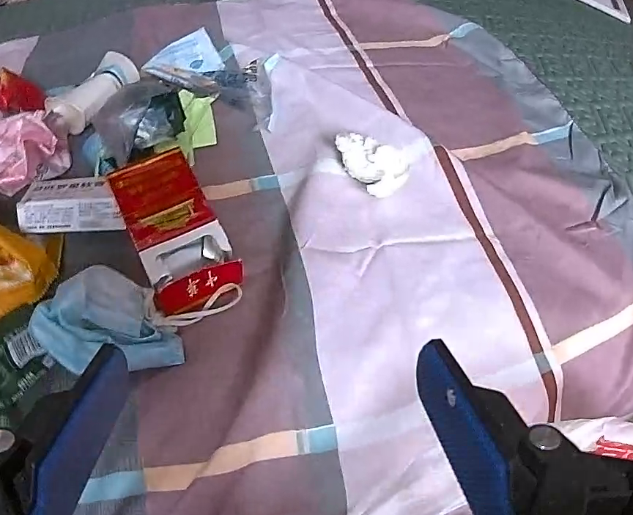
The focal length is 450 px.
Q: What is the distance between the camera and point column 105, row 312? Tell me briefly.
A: Estimated at 234 mm.
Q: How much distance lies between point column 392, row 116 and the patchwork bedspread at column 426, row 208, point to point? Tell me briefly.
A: About 102 mm.
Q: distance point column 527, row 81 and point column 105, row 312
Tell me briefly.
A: Approximately 508 mm.
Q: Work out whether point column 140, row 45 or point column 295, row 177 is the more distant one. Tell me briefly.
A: Point column 140, row 45, I'd say.
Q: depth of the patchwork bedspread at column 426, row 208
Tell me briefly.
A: Around 348 mm.
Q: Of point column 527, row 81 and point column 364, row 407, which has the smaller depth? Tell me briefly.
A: Point column 364, row 407 sits closer.
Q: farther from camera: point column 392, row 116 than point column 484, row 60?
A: Nope.
